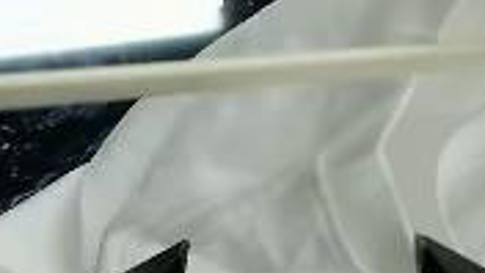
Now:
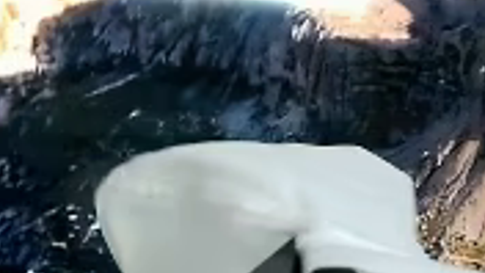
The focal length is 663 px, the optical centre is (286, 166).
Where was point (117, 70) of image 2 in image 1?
out of view
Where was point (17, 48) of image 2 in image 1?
out of view
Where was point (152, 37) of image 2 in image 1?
out of view
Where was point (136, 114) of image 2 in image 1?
out of view
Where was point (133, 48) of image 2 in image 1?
out of view
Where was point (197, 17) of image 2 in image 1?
out of view
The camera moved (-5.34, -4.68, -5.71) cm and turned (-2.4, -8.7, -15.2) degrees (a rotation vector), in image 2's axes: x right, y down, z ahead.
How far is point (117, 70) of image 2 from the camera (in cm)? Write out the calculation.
Same point in image 1: out of view, so can't triangulate
Depth by eye ≈ 35.0 cm
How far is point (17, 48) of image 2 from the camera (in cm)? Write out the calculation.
Same point in image 1: out of view, so can't triangulate
Depth by eye ≈ 33.6 cm
